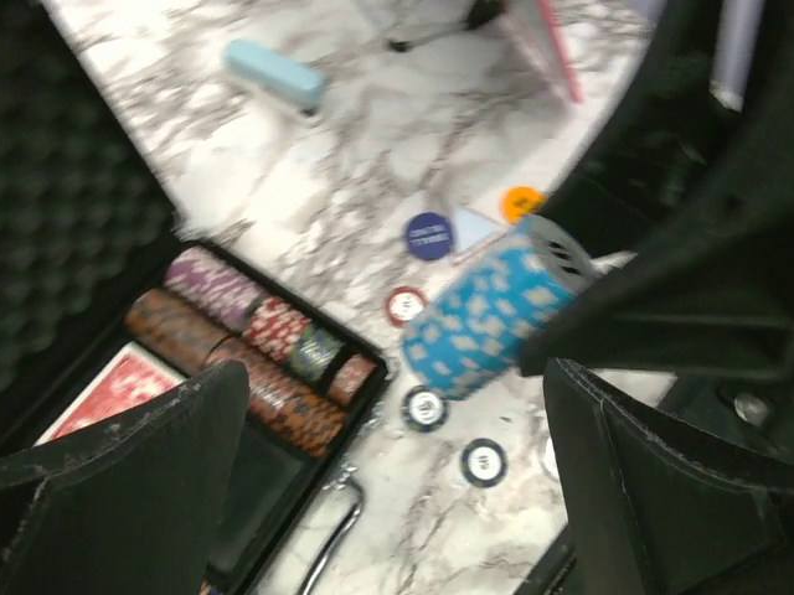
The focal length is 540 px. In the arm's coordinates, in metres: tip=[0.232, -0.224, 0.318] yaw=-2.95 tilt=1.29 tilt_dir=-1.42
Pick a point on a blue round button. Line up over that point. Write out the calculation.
Blue round button: pixel (428, 229)
Where the gripper would land: (349, 477)
Gap right in the picture ≈ 0.062 m
Gap up in the picture ≈ 0.225 m
Picture right, in the arm's axes = (cos(yaw), sin(yaw)) = (cos(-2.95), sin(-2.95)) = (-0.982, -0.190)
Picture up, in the arm's axes = (-sin(yaw), cos(yaw)) = (0.190, -0.982)
Move = gap right × picture right + gap up × picture up = 0.062 × (-0.982, -0.190) + 0.225 × (0.190, -0.982) = (-0.018, -0.233) m
New position = tip + move = (0.232, -0.224) + (-0.018, -0.233) = (0.214, -0.457) m
Length of the move = √((-0.018)² + (-0.233)²) = 0.234 m
Lined up to begin with (within 0.02 m)? 0.234 ≥ 0.02, so no
